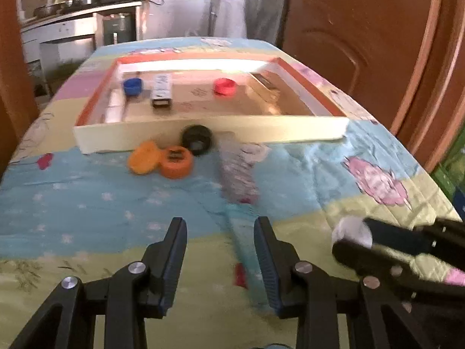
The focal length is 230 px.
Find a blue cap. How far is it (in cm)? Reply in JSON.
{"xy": [133, 86], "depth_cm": 28.2}
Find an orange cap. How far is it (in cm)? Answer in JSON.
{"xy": [177, 159], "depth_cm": 19.5}
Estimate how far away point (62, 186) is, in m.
0.17
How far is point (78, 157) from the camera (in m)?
0.20
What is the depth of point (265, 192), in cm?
18.9
